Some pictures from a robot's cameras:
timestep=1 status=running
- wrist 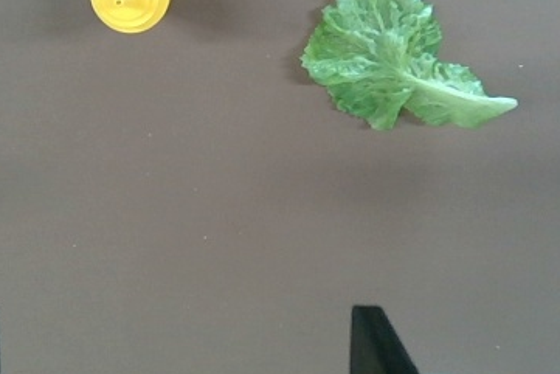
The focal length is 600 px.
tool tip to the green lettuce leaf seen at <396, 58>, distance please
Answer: 0.371 meters
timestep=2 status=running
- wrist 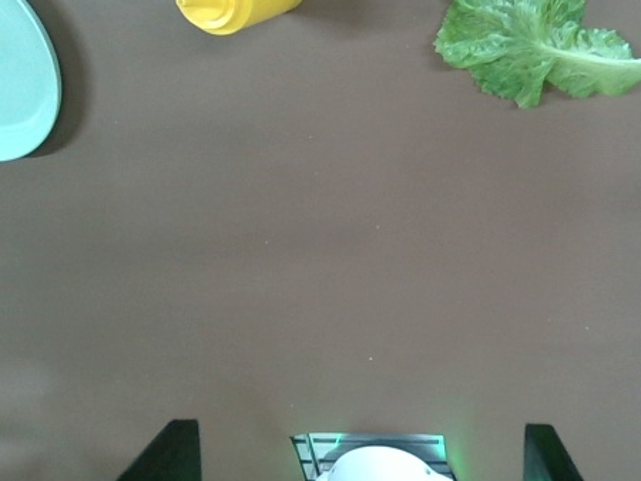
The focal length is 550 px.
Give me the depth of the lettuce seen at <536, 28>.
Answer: 0.428 meters
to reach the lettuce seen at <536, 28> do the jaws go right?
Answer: Yes
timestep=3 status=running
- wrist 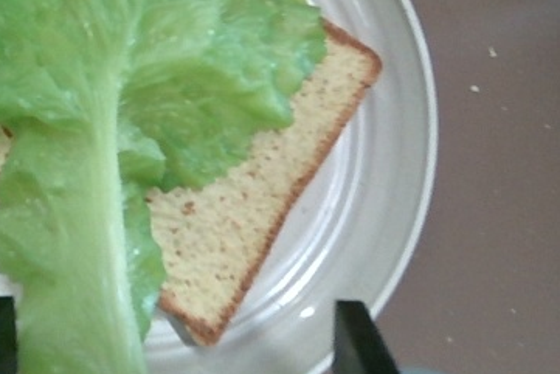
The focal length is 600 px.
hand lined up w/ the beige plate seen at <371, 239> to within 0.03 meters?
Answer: No
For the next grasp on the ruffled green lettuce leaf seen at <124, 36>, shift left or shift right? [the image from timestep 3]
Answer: Left
